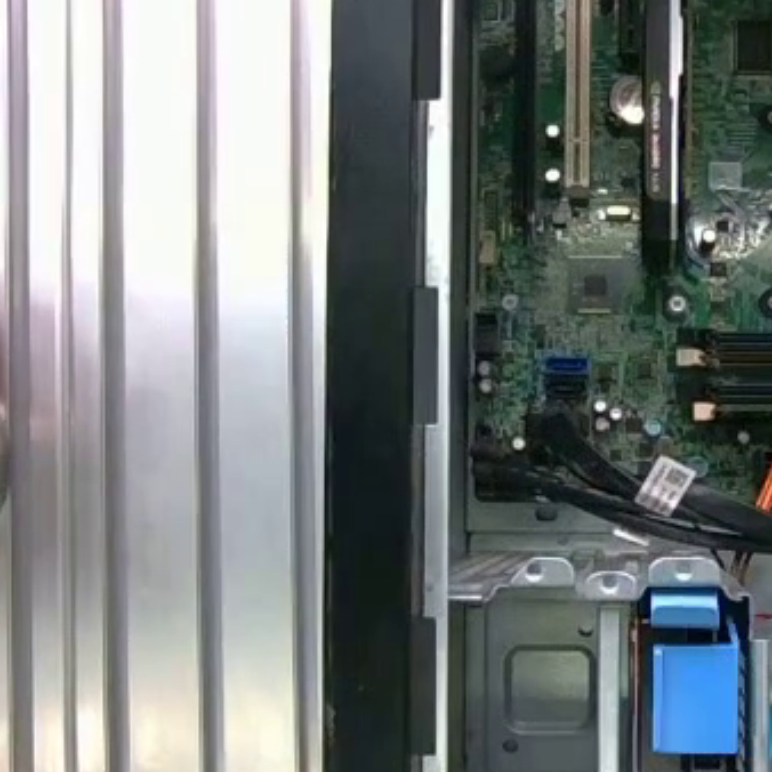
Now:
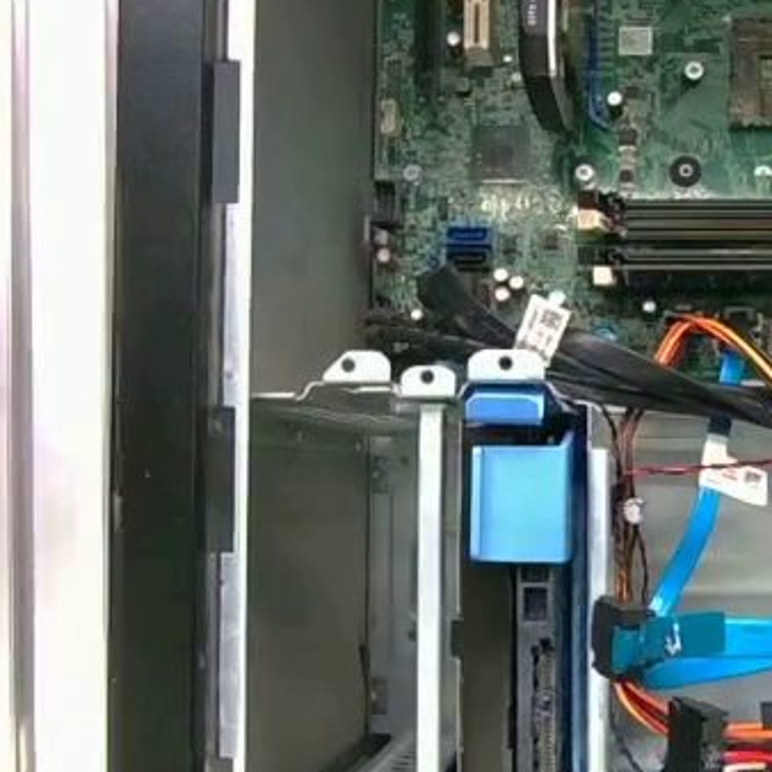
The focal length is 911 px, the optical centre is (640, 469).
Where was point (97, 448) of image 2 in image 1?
[191, 562]
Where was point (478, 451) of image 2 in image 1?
[659, 650]
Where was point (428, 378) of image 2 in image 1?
[610, 582]
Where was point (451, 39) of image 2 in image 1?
[549, 175]
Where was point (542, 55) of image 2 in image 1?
[664, 220]
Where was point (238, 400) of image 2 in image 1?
[439, 610]
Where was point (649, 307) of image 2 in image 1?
[743, 437]
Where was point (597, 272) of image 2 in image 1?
[697, 408]
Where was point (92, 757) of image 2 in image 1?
out of view
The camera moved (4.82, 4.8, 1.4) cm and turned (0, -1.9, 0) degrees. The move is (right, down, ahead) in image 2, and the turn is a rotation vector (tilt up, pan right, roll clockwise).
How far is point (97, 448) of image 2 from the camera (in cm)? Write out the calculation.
In image 1: (191, 562)
Lens distortion: small
With the camera's turn undone = (191, 562) rotated by (0, 1.9, 0) degrees = (228, 561)
Disparity in x = 228 - 97 = 131 px
Pixels from centre = 228 - 640 = -412 px
Depth = (focal length * move right - pixels from centre * move ahead) / disparity = (911 * 4.82 - (-412) * 1.4) / 131 = (4391.02 - (-576.8)) / 131 = 4967.82 / 131 = 37.9 cm
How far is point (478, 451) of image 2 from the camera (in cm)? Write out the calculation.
In image 1: (659, 650)
Lens distortion: small
With the camera's turn undone = (659, 650) rotated by (0, 1.9, 0) degrees = (689, 650)
Disparity in x = 689 - 478 = 211 px
Pixels from centre = 689 - 640 = 49 px
Depth = (focal length * move right - pixels from centre * move ahead) / disparity = (911 * 4.82 - 49 * 1.4) / 211 = (4391.02 - 68.6) / 211 = 4322.42 / 211 = 20.5 cm
